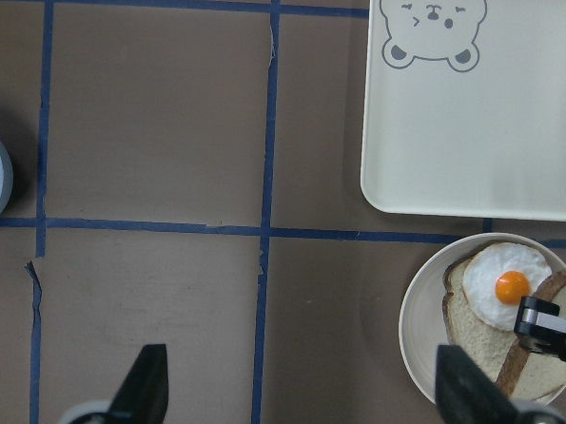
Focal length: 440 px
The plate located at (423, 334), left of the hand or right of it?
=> right
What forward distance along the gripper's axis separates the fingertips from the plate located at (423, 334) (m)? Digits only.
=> 0.303
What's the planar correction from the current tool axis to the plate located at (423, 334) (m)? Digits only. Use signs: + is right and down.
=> [0.157, 0.124]
